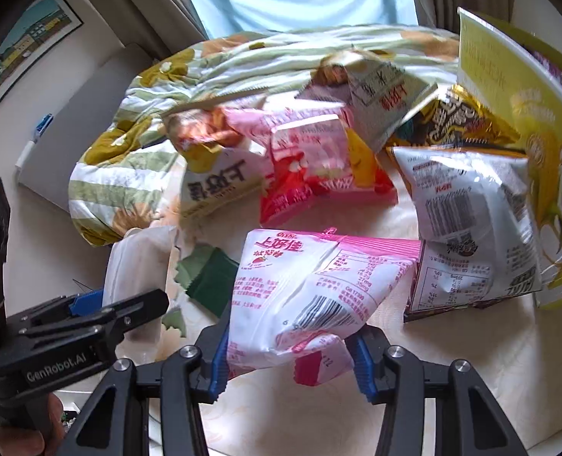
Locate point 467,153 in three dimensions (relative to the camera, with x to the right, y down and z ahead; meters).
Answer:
(0.112, -0.049, 0.105)

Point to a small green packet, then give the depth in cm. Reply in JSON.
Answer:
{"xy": [209, 277], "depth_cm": 20.0}

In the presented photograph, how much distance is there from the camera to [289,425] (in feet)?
0.42

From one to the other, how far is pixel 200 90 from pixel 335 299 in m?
1.07

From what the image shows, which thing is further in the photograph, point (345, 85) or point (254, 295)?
point (345, 85)

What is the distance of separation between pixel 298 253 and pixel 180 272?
16.5 cm

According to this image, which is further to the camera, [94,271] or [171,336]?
[94,271]

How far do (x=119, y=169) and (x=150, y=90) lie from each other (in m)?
0.45

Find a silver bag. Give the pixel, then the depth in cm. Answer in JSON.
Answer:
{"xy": [474, 216], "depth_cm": 9.5}

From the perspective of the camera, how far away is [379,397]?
0.06 m

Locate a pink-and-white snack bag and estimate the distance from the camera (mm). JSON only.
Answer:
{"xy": [309, 289], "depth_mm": 85}

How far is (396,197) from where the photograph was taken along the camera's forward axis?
0.587 feet

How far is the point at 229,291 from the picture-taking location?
18.6 centimetres

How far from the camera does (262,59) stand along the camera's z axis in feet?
2.40

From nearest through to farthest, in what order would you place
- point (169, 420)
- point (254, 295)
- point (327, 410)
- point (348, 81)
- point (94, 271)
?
point (169, 420) → point (254, 295) → point (327, 410) → point (348, 81) → point (94, 271)

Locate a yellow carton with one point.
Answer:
(539, 139)

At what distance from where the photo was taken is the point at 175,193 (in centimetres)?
27.5

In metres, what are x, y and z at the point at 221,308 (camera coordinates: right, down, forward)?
(-0.050, 0.066, 0.183)

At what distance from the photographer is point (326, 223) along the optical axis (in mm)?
191

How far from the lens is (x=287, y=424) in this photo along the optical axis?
0.13 meters

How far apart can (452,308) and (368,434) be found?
4.17 inches
